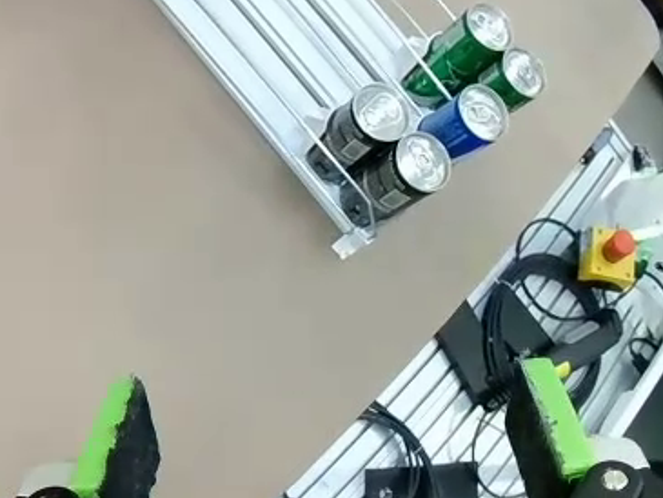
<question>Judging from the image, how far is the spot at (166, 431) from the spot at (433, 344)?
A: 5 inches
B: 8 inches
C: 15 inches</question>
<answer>C: 15 inches</answer>
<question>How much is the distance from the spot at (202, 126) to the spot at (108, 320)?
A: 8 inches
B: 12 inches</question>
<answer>A: 8 inches</answer>
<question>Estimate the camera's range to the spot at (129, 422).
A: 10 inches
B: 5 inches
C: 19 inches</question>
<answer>B: 5 inches</answer>
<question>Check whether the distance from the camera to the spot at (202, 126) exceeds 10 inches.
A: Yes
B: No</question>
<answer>A: Yes</answer>
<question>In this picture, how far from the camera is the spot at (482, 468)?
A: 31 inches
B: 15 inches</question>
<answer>A: 31 inches</answer>
